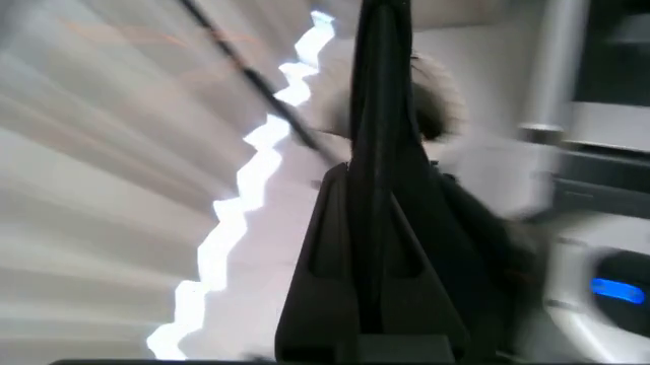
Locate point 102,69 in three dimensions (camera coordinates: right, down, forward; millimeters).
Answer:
(-632, -327, 936)

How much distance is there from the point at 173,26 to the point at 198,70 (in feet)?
0.52

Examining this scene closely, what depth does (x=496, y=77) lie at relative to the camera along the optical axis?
1.38m

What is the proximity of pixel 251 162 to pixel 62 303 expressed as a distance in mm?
816

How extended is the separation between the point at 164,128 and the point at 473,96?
120.8cm

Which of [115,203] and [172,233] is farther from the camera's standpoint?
[172,233]

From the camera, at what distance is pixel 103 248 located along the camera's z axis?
1.05 metres

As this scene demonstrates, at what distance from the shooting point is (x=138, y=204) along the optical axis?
111.3 centimetres

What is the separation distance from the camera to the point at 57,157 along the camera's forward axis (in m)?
0.89

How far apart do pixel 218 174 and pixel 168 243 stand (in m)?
0.33

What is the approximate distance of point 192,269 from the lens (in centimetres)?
134.1

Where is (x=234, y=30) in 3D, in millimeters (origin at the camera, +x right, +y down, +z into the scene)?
(-344, -588, 1266)

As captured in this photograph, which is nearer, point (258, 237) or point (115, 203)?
point (115, 203)

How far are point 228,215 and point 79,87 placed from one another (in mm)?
723

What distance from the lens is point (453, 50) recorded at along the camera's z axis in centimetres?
151.8

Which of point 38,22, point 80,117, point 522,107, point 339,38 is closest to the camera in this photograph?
point 38,22

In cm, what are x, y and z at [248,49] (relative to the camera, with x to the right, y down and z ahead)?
(-30.4, -54.4, 133.3)

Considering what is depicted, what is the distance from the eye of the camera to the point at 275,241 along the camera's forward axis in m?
1.47

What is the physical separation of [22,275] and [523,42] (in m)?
1.93

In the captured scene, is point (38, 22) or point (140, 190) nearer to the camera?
point (38, 22)

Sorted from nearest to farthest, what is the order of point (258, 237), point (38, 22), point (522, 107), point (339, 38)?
point (38, 22), point (522, 107), point (258, 237), point (339, 38)

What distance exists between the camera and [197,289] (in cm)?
138.9

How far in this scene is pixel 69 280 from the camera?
0.99 meters
